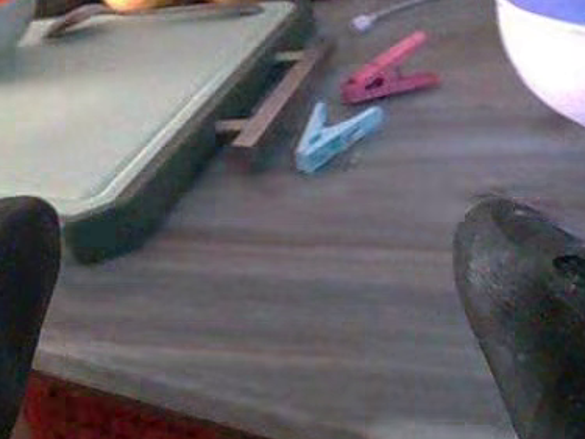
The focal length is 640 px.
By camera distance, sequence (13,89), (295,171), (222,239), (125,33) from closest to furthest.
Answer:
(222,239), (295,171), (13,89), (125,33)

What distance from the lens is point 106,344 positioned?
8.38 inches

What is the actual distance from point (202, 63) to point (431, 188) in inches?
6.77

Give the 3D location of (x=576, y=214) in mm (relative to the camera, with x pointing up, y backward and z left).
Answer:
(2, -232, -97)

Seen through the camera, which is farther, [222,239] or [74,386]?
[222,239]

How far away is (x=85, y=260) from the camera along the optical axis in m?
0.25

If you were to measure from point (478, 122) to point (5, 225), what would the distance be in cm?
25.1

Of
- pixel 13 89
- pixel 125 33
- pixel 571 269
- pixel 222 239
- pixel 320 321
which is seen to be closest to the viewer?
pixel 571 269

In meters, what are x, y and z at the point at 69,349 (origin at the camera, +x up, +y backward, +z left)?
(-0.045, -0.215, 0.077)

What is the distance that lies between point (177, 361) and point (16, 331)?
0.13 metres

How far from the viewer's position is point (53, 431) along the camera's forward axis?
19.40 inches

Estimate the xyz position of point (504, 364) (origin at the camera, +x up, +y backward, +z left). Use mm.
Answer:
(-19, -87, -27)

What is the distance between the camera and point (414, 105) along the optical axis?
0.32m

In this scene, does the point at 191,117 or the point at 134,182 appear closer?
the point at 134,182

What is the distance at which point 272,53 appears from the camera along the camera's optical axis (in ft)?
1.23

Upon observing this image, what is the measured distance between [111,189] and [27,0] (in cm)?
23.3

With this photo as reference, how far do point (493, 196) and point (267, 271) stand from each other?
89mm

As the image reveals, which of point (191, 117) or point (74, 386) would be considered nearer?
point (74, 386)

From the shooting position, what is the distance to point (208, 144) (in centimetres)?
30.4

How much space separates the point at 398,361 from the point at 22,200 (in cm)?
12.8

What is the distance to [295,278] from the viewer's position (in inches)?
8.86

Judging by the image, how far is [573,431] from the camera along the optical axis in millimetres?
73

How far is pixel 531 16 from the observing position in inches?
9.15
